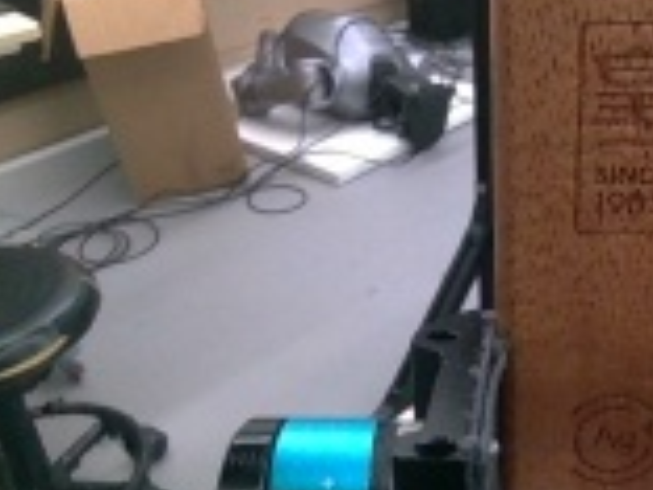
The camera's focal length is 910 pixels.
* **further back: the spatula at 621,236 or the point at 18,328:** The point at 18,328
* **further back: the point at 554,60 or the point at 148,332:** The point at 148,332
* **further back: the point at 604,31 or the point at 165,425:** The point at 165,425
* **further back: the point at 60,446 or the point at 169,328:** The point at 169,328
* **line length the spatula at 621,236 to the point at 169,328:** 1.83 metres
* **Distance (the point at 148,332, the point at 554,60):** 1.84 metres
